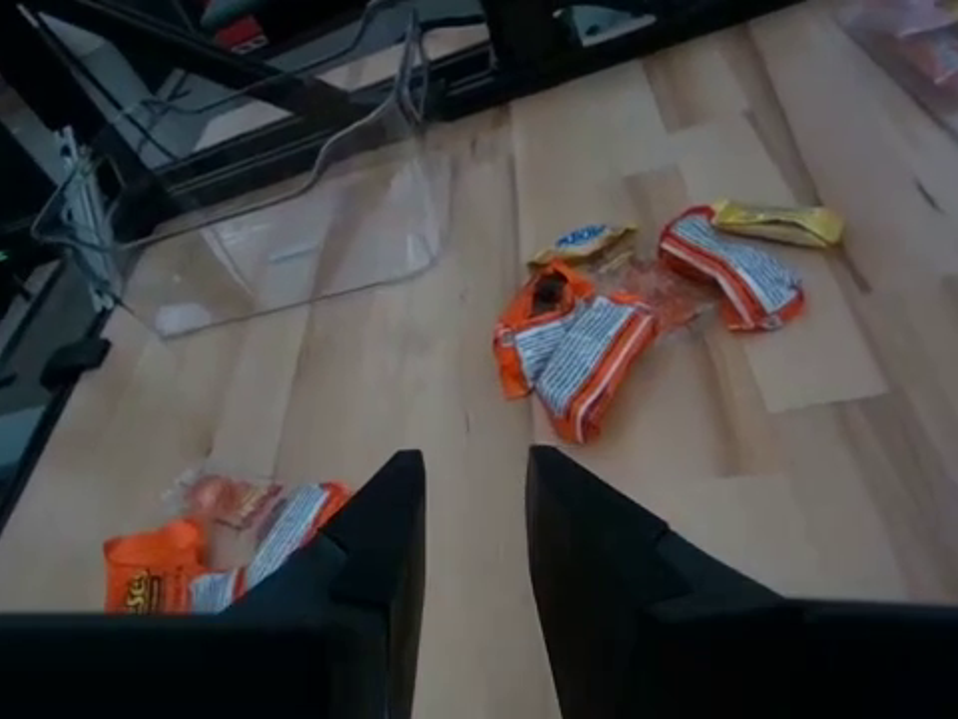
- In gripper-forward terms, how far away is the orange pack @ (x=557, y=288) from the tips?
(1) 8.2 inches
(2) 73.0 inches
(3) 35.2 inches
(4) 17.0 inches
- (1) 8.2 inches
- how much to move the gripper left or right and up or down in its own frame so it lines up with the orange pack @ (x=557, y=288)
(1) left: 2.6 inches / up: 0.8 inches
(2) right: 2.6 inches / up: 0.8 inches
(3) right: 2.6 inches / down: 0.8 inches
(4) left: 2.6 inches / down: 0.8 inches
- (3) right: 2.6 inches / down: 0.8 inches
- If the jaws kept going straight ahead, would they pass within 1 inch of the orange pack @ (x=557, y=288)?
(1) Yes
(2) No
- (2) No
